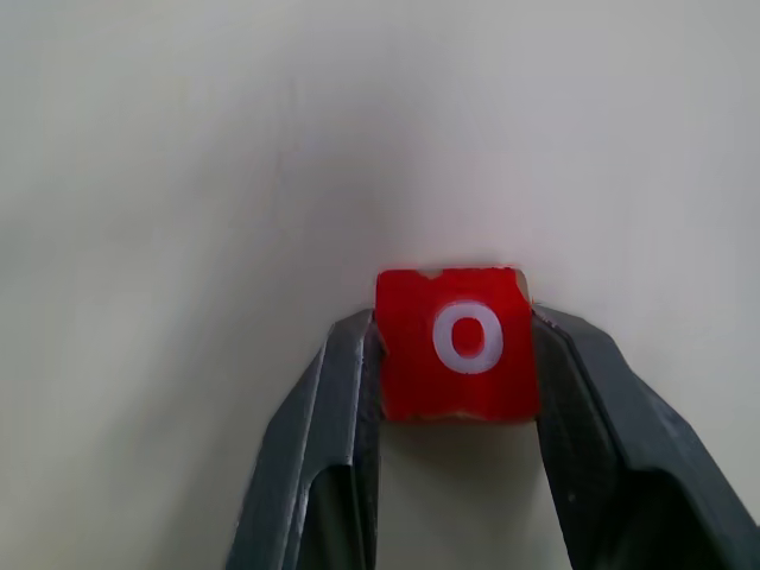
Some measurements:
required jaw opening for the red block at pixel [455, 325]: 1 inch
